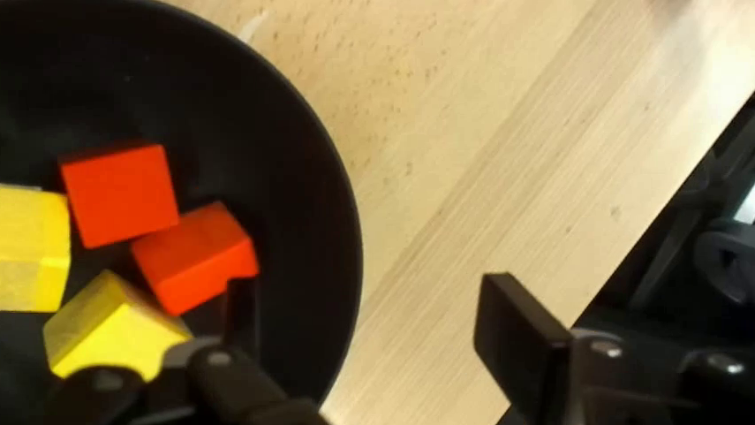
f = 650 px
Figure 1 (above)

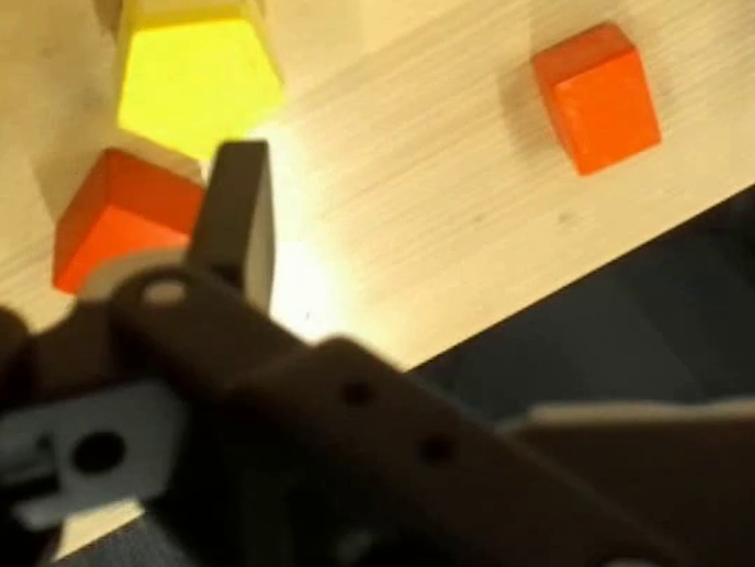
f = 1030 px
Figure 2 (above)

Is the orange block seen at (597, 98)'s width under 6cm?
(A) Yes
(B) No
(A) Yes
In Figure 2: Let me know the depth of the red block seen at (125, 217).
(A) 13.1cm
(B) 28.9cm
(B) 28.9cm
